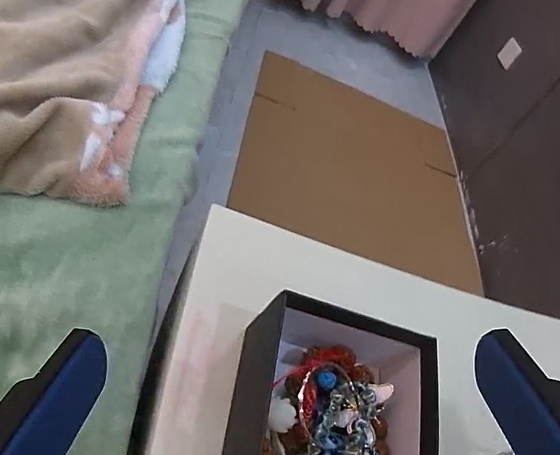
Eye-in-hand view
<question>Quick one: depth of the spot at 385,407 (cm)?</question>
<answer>Roughly 26.3 centimeters.</answer>
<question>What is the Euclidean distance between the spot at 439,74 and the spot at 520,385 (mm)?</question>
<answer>Looks like 1754 millimeters.</answer>
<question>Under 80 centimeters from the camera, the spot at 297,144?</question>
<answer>no</answer>
